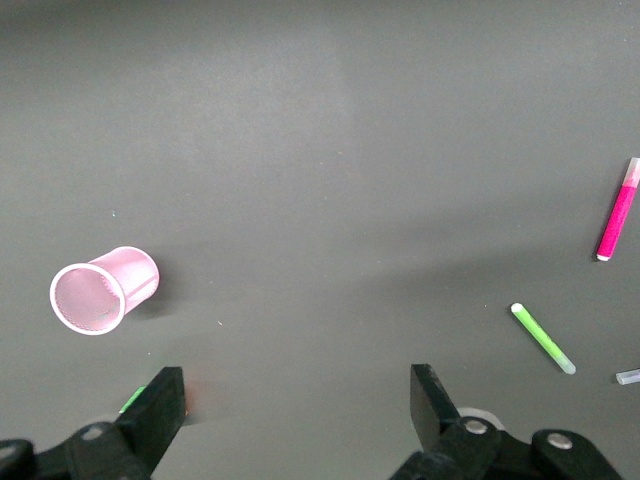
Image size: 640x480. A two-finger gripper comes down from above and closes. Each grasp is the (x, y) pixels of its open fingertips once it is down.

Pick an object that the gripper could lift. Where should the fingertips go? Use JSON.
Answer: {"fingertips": [[94, 250], [140, 309]]}

